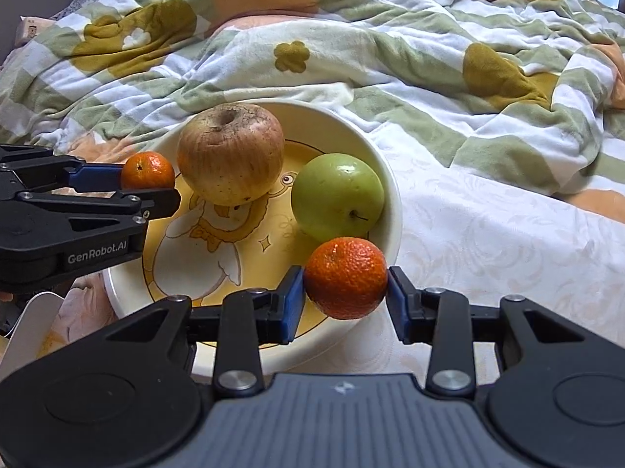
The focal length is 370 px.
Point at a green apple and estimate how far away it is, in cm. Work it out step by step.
Position in the image: (336, 191)
Endpoints: (291, 202), (383, 190)
Apparent size = sqrt((383 - 291)^2 + (202 - 190)^2) = 93 px
Real size: about 5.2 cm
Distance = focal length * real size / apparent size = 370 * 5.2 / 93 = 20.7 cm
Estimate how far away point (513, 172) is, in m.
0.409
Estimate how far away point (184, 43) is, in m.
0.722
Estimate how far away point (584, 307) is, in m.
0.192
